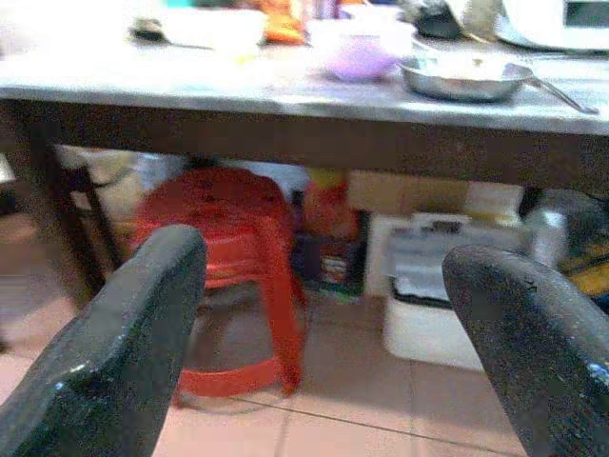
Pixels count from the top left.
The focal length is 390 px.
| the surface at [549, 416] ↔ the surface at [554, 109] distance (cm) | 48 |
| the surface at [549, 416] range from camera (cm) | 7 |
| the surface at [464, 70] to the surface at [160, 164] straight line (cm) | 71 |
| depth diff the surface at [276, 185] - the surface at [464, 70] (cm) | 33 |
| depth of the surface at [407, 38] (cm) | 53 |
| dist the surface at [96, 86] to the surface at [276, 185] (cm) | 41 |
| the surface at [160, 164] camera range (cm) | 94 |
